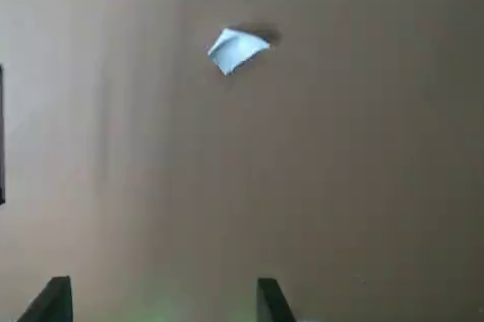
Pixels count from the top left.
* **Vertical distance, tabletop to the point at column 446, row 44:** 0.0 centimeters
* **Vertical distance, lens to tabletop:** 51.7 centimeters
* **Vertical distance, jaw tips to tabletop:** 39.1 centimeters
